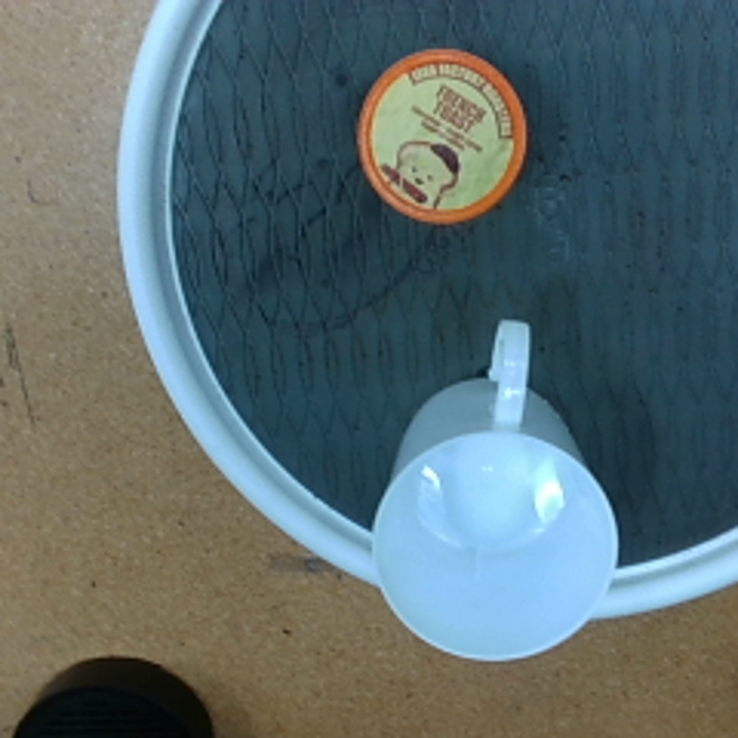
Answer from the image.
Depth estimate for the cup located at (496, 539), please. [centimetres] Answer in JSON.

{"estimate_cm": 34.2}

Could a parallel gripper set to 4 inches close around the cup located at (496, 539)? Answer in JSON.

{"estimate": true}

